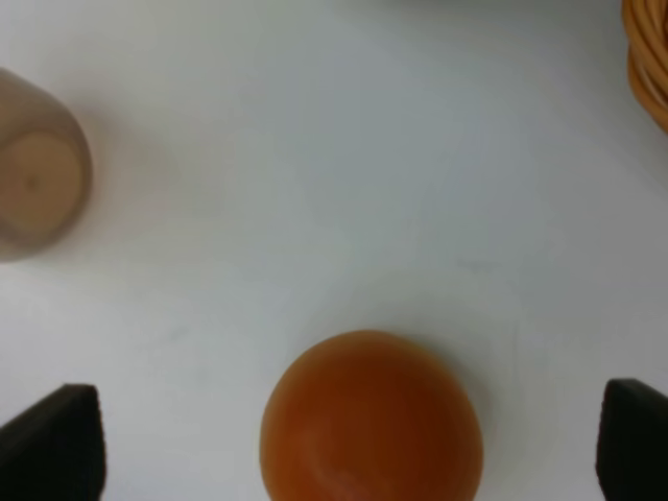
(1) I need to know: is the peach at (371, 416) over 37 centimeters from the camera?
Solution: no
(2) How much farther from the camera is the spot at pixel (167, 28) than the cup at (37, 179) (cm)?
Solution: 3.8 centimeters
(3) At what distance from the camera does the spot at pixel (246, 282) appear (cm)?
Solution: 22.6 centimeters
